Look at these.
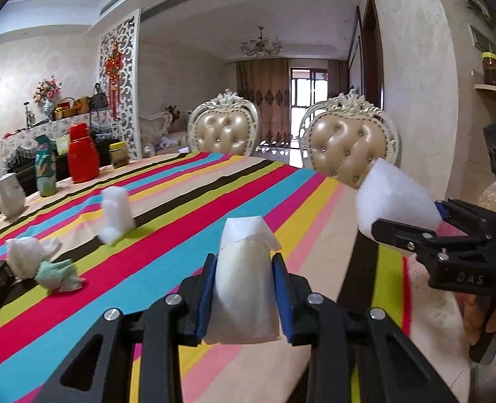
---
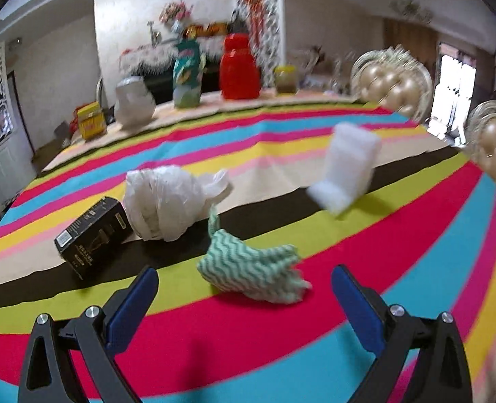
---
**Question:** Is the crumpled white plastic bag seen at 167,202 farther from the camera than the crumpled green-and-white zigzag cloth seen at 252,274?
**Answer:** yep

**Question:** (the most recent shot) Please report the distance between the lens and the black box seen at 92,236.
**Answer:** 0.16 metres

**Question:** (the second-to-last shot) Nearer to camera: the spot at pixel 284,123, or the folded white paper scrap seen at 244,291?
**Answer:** the folded white paper scrap seen at 244,291

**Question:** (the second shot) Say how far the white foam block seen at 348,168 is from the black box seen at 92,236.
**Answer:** 0.27 metres

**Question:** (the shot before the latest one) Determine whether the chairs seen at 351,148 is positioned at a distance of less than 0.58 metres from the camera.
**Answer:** nope

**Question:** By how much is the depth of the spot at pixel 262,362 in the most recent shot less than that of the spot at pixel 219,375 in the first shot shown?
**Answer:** 0.02 metres

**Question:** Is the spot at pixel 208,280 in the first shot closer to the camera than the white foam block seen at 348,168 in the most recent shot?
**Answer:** yep

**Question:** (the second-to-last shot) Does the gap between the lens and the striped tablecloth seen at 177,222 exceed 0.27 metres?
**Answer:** yep

